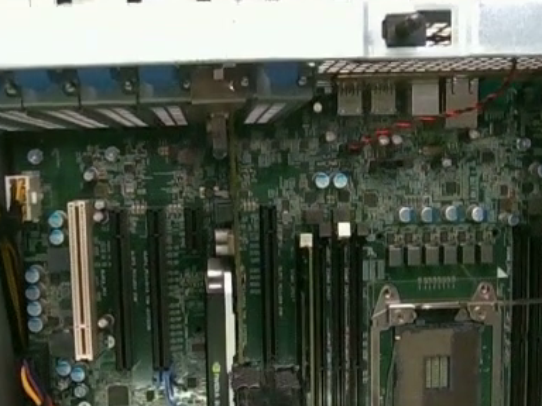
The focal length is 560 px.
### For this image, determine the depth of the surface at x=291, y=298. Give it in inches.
The camera is 12.2 in from the surface at x=291, y=298.

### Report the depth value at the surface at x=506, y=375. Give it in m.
0.327 m from the camera.

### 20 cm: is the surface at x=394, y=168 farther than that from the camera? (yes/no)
yes

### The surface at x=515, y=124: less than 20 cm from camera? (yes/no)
no

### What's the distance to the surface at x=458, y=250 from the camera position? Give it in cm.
31.7 cm.

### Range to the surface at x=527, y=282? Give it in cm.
Looks like 32.4 cm.

